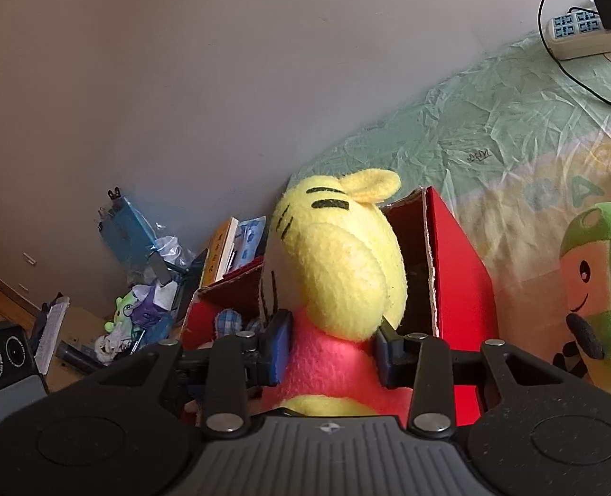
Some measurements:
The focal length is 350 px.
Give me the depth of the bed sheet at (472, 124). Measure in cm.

About 43.3 cm

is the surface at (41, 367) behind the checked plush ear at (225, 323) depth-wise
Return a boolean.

True

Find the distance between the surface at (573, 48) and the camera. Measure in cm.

About 32.6 cm

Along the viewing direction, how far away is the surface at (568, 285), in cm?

About 19.0 cm

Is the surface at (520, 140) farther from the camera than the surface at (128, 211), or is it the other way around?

The surface at (128, 211)

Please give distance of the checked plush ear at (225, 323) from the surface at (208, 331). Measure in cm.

About 2.5 cm

